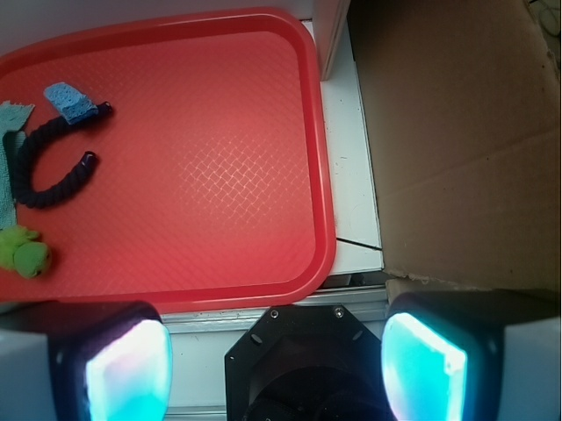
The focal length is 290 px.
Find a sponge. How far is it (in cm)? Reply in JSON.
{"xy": [71, 101], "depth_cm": 25.5}
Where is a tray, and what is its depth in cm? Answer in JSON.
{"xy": [219, 157], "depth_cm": 29.0}
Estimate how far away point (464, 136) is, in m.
0.15
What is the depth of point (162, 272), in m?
0.28
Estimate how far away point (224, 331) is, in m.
0.28
